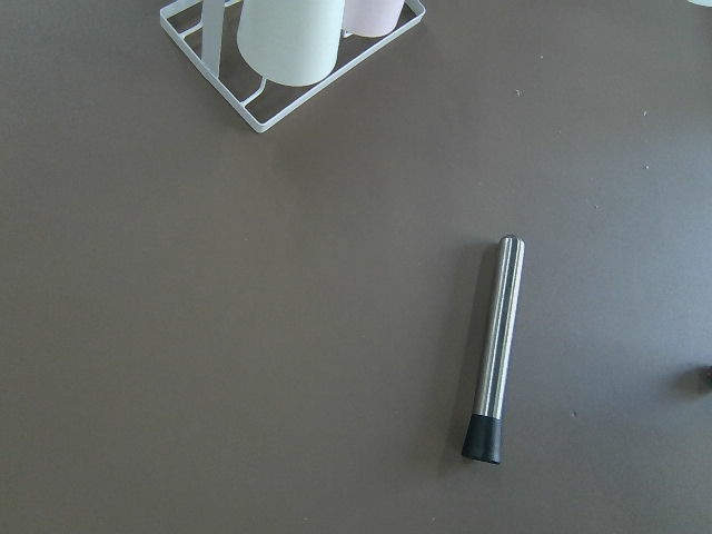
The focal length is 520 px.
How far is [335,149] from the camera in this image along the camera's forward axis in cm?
47.8

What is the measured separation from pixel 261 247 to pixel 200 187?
7.1 cm

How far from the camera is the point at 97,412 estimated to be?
1.212 ft

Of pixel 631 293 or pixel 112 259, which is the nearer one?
pixel 112 259

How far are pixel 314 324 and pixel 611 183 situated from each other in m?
0.372

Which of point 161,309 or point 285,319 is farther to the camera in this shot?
point 285,319

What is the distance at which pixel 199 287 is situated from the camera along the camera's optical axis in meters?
0.412

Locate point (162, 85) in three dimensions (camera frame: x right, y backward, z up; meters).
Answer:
(-0.166, -0.443, 0.159)

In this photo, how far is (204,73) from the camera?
454 mm

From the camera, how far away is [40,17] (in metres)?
0.426

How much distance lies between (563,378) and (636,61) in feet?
1.348

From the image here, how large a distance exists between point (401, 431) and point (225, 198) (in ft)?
0.801

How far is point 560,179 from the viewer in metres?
0.549

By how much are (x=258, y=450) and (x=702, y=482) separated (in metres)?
0.441

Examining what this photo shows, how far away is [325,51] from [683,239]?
0.462 metres

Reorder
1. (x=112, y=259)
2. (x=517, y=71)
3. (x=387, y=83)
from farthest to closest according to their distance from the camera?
1. (x=517, y=71)
2. (x=387, y=83)
3. (x=112, y=259)

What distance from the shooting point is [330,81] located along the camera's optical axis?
49.1 cm

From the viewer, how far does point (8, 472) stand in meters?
0.345

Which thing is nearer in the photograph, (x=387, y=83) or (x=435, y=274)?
(x=435, y=274)

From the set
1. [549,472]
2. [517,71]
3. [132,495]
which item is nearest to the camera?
[132,495]

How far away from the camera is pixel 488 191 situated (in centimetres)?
51.8

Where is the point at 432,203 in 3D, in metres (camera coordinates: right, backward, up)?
(0.072, -0.495, 0.064)

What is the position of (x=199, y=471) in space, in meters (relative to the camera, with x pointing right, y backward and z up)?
(-0.115, -0.380, -0.148)
